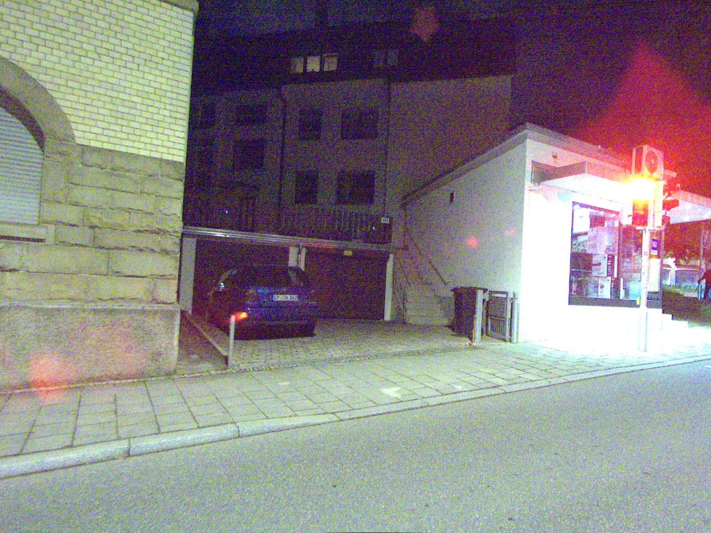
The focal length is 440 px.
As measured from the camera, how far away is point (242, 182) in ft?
63.8

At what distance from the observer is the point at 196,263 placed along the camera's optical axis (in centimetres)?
1213

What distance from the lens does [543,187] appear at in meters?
9.13

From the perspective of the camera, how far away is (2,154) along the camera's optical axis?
5104mm

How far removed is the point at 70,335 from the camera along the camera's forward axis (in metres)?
5.16

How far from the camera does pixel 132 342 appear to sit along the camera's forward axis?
547 cm

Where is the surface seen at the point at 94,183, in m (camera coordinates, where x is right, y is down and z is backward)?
(-3.08, -0.94, -5.34)

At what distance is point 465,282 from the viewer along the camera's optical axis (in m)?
11.1

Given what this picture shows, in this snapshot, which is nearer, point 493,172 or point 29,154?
point 29,154

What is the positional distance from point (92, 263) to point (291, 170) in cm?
1468

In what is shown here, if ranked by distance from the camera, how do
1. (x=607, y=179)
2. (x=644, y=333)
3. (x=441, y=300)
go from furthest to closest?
(x=441, y=300) > (x=644, y=333) > (x=607, y=179)

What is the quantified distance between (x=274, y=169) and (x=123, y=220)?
1424 cm

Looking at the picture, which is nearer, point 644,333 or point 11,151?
point 11,151

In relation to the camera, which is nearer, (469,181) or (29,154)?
(29,154)

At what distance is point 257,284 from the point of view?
8.11m

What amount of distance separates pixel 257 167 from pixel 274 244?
25.6 feet

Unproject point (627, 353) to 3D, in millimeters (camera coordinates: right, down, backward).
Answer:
(4859, 1494, -7567)

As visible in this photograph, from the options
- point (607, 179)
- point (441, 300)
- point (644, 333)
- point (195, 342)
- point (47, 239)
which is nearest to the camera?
point (47, 239)

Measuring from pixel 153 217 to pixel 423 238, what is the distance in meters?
10.0

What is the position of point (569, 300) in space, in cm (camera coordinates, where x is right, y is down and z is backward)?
(479, 74, -955)

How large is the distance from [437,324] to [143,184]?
7.56m

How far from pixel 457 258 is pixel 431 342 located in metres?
3.99

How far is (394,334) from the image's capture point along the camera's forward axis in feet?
29.9
